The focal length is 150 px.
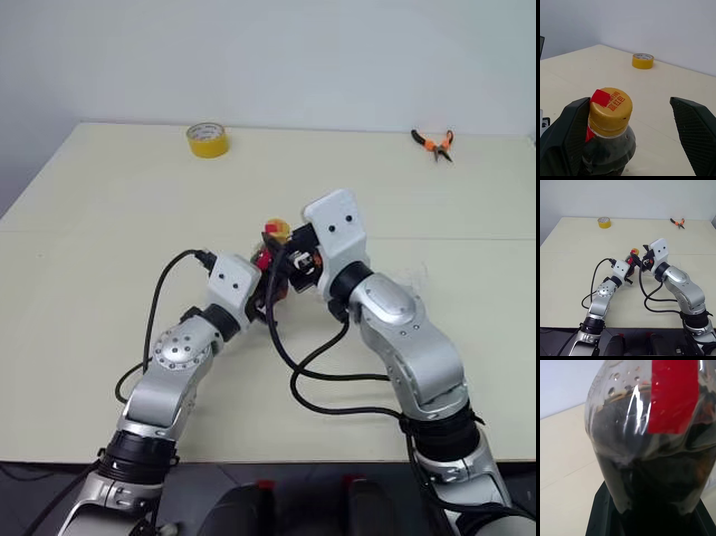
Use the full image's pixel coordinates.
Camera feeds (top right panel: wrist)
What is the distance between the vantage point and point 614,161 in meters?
0.110

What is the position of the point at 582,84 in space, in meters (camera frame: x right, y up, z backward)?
(-0.133, 0.009, -0.414)

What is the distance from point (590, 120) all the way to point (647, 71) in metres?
0.478

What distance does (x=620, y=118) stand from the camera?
91 mm

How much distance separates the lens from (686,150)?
0.086 meters

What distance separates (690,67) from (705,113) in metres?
0.556

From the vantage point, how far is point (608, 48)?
0.741 metres

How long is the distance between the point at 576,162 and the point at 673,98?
0.072 meters

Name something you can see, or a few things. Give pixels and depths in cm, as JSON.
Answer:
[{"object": "bottle", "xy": [608, 141], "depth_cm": 10.4}]

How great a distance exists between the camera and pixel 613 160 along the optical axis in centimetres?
10.9

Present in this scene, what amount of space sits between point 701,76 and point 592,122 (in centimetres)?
54.5

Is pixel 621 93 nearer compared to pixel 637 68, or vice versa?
pixel 621 93

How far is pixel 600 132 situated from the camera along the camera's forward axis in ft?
0.317

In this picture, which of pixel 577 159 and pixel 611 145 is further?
pixel 611 145

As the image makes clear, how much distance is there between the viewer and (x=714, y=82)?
518 millimetres

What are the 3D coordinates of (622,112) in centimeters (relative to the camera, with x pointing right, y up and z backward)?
(-0.4, -1.5, -9.4)

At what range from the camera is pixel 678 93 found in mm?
437
